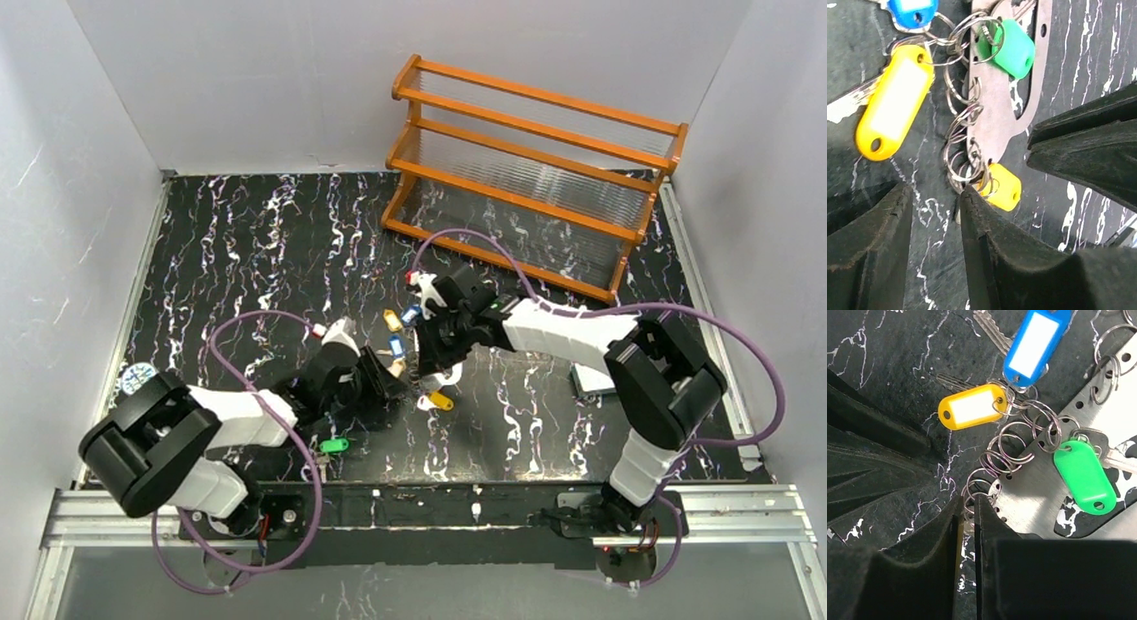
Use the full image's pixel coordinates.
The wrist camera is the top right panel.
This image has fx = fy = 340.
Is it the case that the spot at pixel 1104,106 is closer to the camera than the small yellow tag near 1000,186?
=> Yes.
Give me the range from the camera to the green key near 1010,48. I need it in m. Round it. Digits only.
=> 0.17
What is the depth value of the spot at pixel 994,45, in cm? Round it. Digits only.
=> 16
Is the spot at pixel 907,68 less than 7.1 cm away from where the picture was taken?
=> No.
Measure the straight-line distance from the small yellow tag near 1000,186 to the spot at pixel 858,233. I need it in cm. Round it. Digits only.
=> 12
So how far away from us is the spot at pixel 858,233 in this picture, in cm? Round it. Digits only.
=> 9
